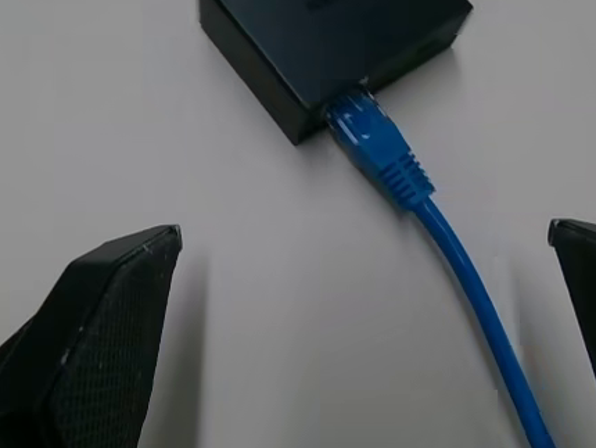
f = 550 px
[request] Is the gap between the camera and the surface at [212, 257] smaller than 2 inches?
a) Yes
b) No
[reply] b)
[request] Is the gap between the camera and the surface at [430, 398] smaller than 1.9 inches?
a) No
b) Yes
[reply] a)
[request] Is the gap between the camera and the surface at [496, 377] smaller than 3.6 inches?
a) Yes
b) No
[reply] b)
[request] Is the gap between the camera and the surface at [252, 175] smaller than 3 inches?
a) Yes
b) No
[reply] b)
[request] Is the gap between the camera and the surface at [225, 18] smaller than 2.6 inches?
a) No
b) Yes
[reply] a)
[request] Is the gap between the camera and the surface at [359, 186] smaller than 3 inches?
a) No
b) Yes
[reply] a)
